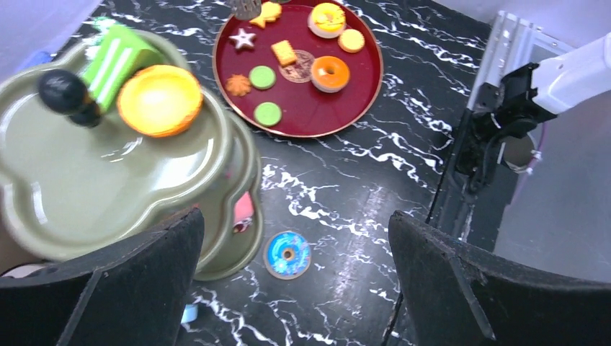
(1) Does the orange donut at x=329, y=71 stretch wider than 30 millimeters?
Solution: yes
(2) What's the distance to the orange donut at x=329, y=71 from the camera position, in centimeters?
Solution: approximately 55.0 centimeters
